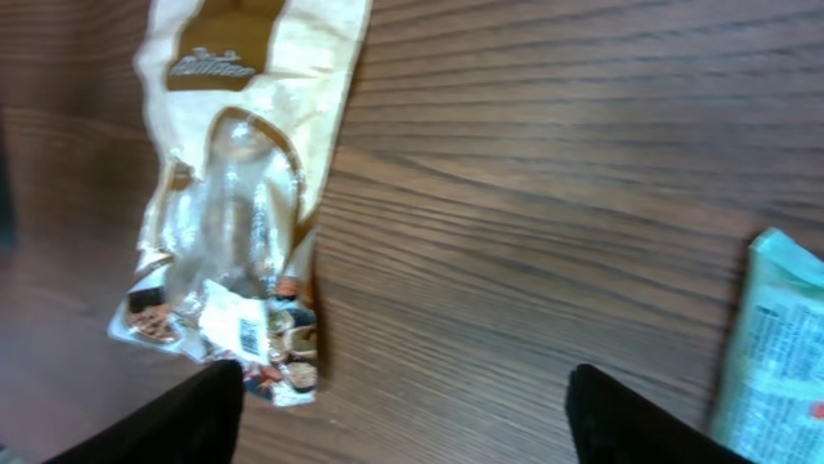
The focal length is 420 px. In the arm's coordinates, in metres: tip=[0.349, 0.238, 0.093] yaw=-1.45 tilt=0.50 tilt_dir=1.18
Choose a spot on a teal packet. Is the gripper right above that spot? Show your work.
Teal packet: pixel (767, 420)
Spot straight below the gripper: (508, 271)
Offset right in the image ~ 0.089 m
Offset up in the image ~ -0.031 m
Image right, in the arm's axes = (cos(yaw), sin(yaw)) = (cos(-1.45), sin(-1.45)) = (0.121, -0.993)
Image up, in the arm's axes = (-sin(yaw), cos(yaw)) = (0.993, 0.121)
Move = offset right * image right + offset up * image up = 0.089 * (0.121, -0.993) + (-0.031) * (0.993, 0.121) = (-0.020, -0.092) m
New position = tip + move = (0.349, 0.238) + (-0.020, -0.092) = (0.329, 0.146) m
Length of the move = sqrt((-0.020)**2 + (-0.092)**2) = 0.094 m
Lined up (within 0.02 m)? 0.094 >= 0.02, so no
